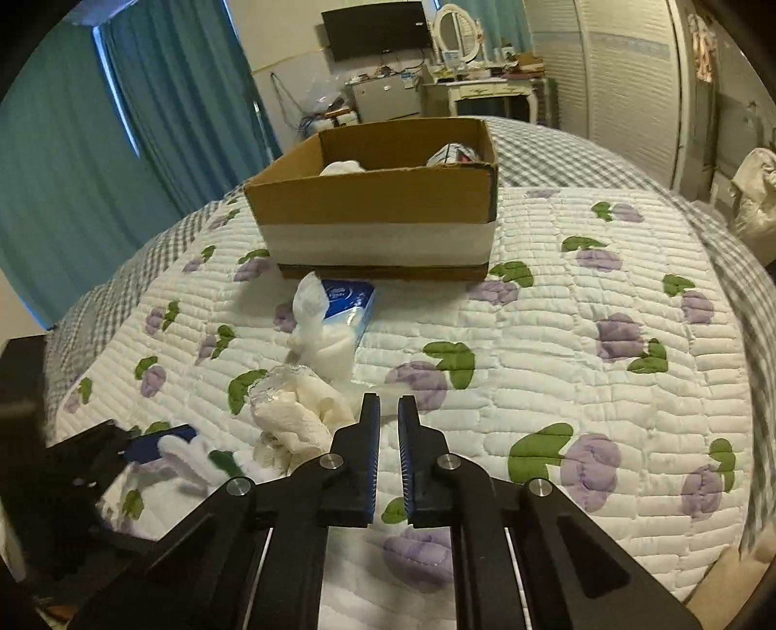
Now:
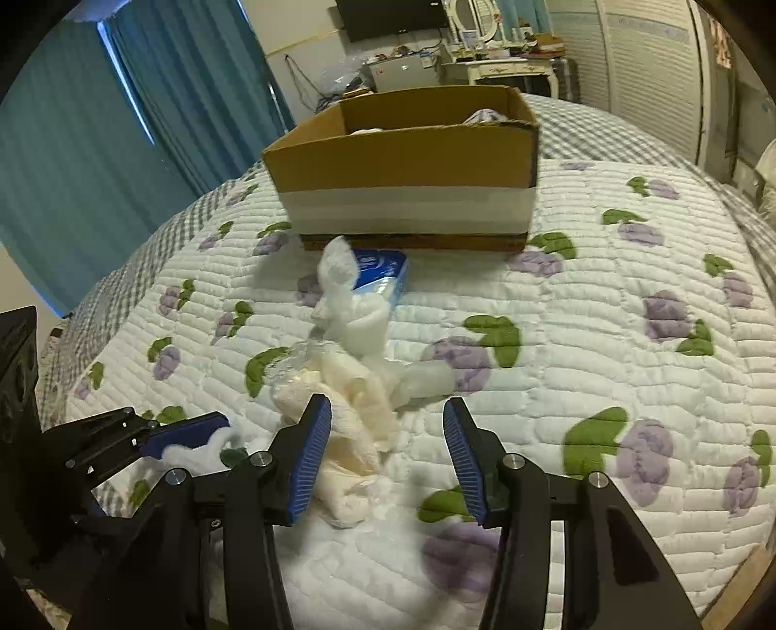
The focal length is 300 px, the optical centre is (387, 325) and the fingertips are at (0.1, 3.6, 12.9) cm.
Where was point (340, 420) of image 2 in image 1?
[314, 433]
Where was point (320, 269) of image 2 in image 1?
[295, 302]
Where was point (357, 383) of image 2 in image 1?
[327, 402]
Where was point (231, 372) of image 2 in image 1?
[215, 391]
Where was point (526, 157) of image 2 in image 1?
[485, 195]
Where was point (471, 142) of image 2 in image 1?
[434, 182]
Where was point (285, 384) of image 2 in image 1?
[265, 402]
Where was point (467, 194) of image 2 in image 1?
[431, 230]
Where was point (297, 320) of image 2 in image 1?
[275, 344]
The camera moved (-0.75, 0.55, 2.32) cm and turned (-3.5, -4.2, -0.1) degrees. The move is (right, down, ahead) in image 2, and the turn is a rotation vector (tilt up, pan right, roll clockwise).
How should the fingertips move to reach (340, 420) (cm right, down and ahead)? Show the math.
Same point in image 1: (314, 433)
Lens distortion: small
Without the rotation = (314, 433) rotated by (3.5, 4.2, 0.1) degrees = (338, 411)
Parallax in y = 411 - 420 = -9 px, too small to triangulate
Depth by eye ≈ 12.4 cm
Right of the camera ≈ -2.0 cm
Down from the camera ≈ 4.1 cm
From the fingertips = (right, down, depth) - fingertips = (-2.0, 4.1, 12.4) - (0.1, 3.6, 12.9) = (-2.1, 0.5, -0.5) cm
Is that point where the fingertips would close? maybe
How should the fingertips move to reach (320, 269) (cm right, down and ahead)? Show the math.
Same point in image 1: (295, 302)
Lens distortion: too large to triangulate
Depth by eye ≈ 15.9 cm
Right of the camera = (x - centre x) · depth / focal length = (320 - 387) · 15.9 / 300 = -3.6 cm
Down from the camera = (y - centre y) · depth / focal length = (269 - 325) · 15.9 / 300 = -3.0 cm
From the fingertips = (right, down, depth) - fingertips = (-3.6, -3.0, 15.9) - (0.1, 3.6, 12.9) = (-3.7, -6.6, 3.0) cm
Is that point where the fingertips would close? no
